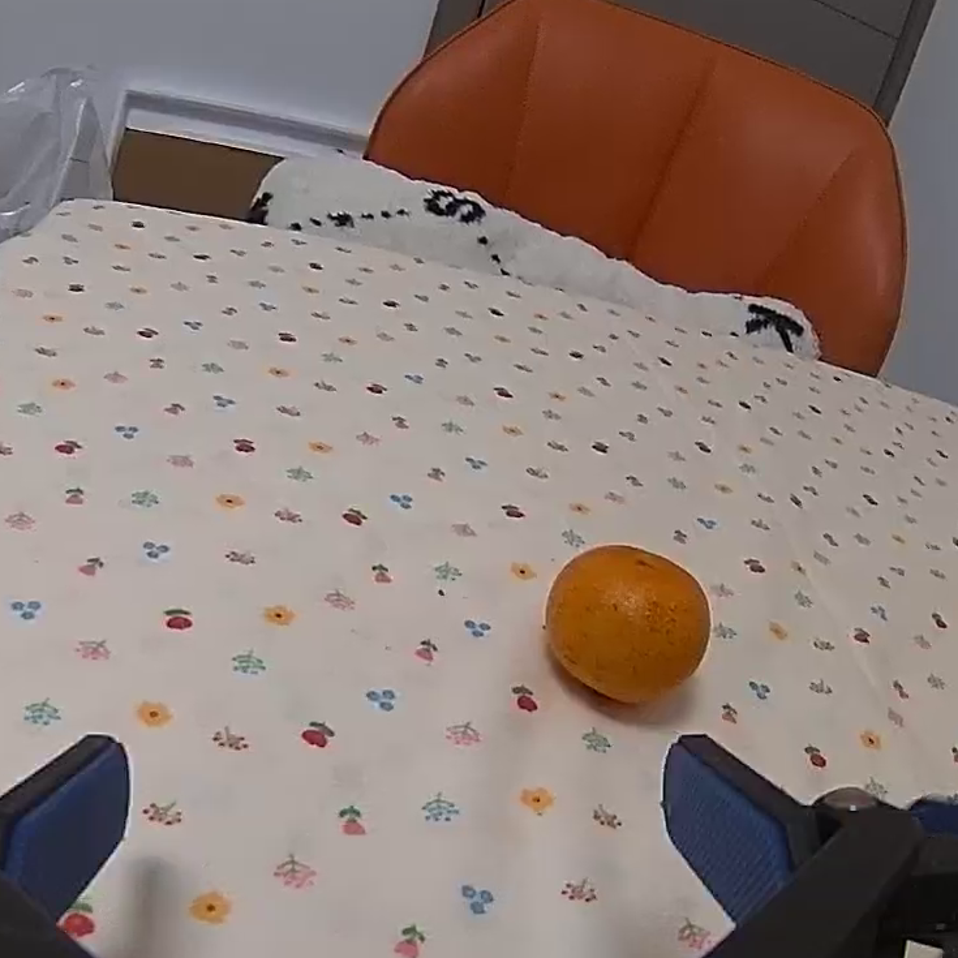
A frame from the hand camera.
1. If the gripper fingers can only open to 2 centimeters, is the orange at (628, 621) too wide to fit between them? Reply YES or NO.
YES
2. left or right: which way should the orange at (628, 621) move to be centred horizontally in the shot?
Left
